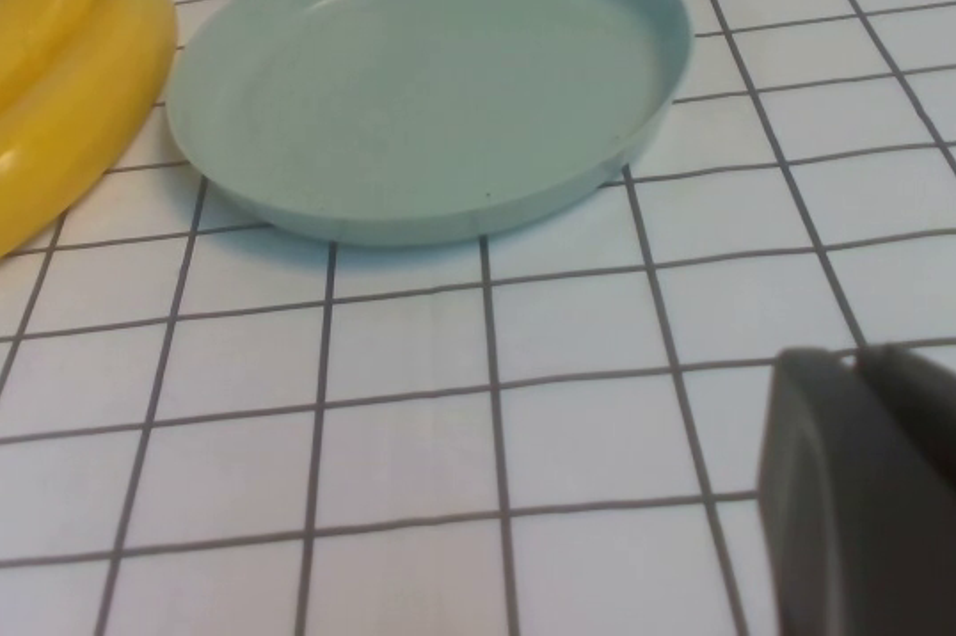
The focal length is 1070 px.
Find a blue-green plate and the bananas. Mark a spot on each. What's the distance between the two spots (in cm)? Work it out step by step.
Blue-green plate: at (429, 86), depth ≈ 40.0 cm
Bananas: at (38, 139), depth ≈ 35.3 cm
Gap in the image plane ≈ 12.9 cm
Depth gap = 40.0 - 35.3 = 4.7 cm
Straight-line distance = √(gap in the image plane² + depth gap²) = √(12.9² + 4.7²) = 13.7 cm
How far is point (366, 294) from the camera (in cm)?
32.5
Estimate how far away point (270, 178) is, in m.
0.37
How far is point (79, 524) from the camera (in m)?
0.28
